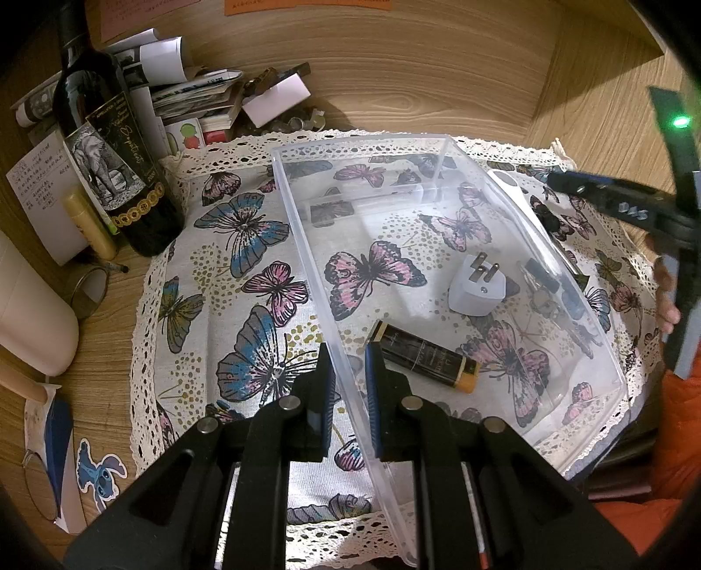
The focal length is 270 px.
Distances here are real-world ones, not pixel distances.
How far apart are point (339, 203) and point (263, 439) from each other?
0.222m

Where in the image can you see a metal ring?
[88,292]

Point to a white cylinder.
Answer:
(31, 307)

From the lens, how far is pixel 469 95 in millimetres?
330

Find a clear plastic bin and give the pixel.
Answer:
(307, 246)

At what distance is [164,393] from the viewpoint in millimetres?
146

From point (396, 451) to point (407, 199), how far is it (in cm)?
23.8

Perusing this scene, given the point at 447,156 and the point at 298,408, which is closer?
the point at 298,408

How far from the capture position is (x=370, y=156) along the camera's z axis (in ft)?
0.683

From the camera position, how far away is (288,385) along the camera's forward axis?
0.158 metres

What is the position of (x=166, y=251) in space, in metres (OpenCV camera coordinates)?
(-0.178, -0.031, 0.215)

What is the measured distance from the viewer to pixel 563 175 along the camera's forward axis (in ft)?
0.522

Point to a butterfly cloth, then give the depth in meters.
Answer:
[246, 246], 0.220 meters

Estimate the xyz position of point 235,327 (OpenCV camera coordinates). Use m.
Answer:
(-0.083, 0.032, 0.179)

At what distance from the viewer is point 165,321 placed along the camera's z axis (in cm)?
17.8

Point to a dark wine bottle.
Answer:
[110, 145]

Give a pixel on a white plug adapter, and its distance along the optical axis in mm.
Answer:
[478,290], 176 mm

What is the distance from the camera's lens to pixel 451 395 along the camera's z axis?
16.1 centimetres

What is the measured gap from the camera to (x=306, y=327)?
18.3 cm

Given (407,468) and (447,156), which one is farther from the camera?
(447,156)

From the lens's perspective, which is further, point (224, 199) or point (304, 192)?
point (224, 199)

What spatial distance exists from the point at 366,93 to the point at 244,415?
1.313ft

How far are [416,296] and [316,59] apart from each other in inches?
12.53
